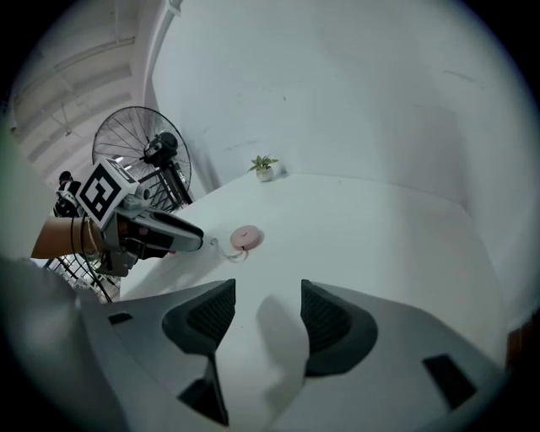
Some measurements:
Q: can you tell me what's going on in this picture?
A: a gripper is pointed at a white table with a round pink object and a small potted plant on it, while a person's arm with another gripper reaches in from the left near a large fan.
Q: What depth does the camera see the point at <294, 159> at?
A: 41.4 centimetres.
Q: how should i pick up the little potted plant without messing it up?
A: grip it gently by the pot rather than the leaves and keep it upright.
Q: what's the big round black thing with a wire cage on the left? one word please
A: fan
